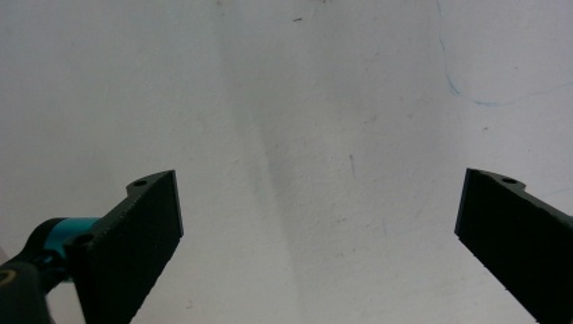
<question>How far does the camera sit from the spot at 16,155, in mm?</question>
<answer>Around 173 millimetres.</answer>
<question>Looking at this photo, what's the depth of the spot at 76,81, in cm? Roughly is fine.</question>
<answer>Maybe 16 centimetres.</answer>
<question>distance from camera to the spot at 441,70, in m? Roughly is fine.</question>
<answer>About 0.17 metres from the camera.</answer>
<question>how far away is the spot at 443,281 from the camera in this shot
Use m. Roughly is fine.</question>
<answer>It's about 0.21 metres away.</answer>
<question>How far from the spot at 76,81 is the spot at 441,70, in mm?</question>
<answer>Approximately 204 millimetres.</answer>
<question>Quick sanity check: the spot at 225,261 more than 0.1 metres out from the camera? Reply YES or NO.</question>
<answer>YES</answer>
